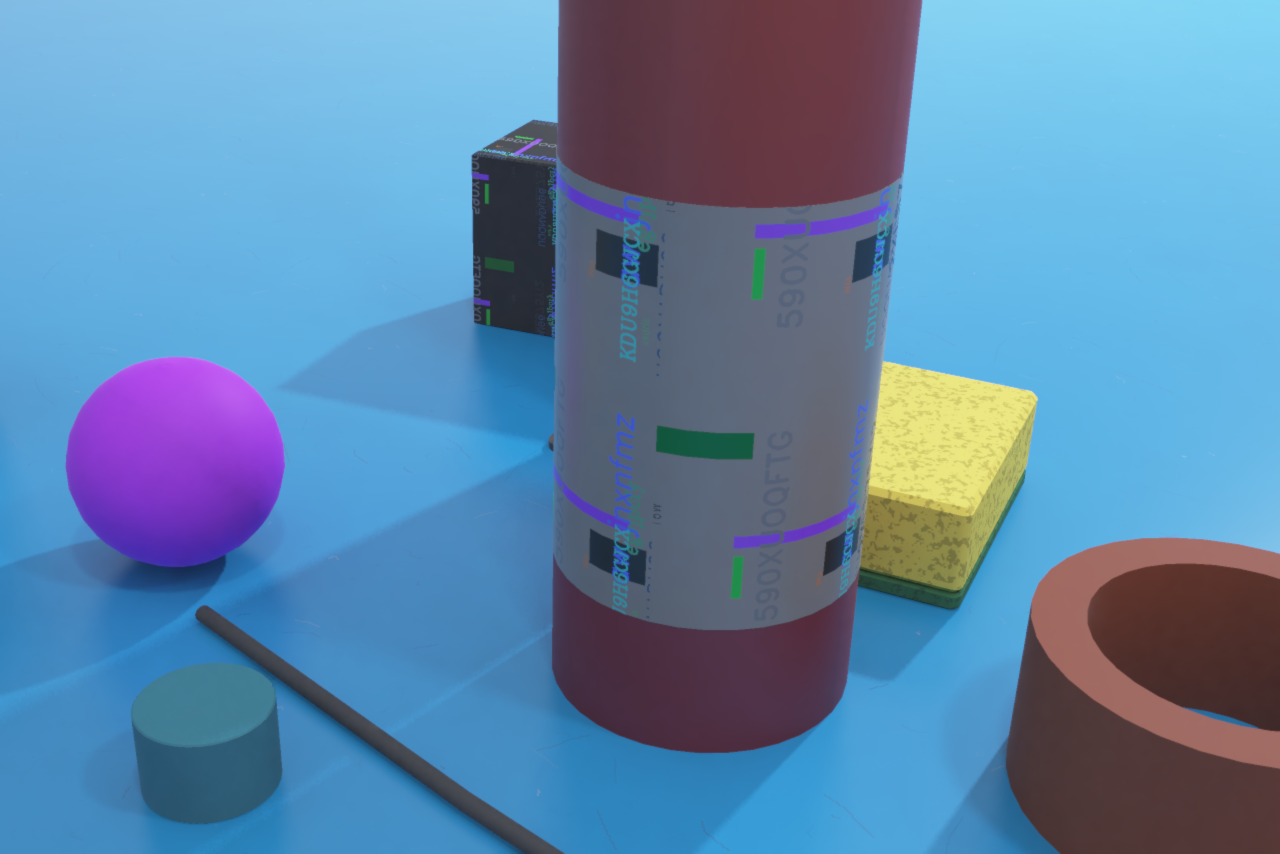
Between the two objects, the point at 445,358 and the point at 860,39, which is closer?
the point at 860,39

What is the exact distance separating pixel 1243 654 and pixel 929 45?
897 mm

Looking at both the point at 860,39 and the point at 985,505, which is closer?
the point at 860,39

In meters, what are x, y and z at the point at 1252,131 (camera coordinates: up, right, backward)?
(0.198, 0.411, -1.040)

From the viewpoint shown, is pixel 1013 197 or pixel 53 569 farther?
pixel 1013 197

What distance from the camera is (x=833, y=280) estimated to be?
0.370 m

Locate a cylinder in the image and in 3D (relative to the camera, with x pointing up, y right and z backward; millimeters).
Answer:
(207, 742), at (-78, -106, -381)

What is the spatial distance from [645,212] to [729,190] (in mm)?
21

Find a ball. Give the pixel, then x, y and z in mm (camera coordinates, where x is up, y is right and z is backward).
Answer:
(175, 461), at (-10, -138, -462)

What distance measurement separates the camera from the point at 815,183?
35.6 centimetres

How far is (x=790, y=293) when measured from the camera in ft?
1.201

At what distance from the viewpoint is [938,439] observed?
0.519 m

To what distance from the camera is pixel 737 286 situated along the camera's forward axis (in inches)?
14.30

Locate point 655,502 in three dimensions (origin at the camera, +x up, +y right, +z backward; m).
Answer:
(-0.019, 0.004, -0.392)

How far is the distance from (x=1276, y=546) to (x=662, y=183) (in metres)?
0.296

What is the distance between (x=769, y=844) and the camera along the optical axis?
39.1cm

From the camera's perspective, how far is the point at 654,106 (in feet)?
1.147

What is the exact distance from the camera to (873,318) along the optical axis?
38.8 cm
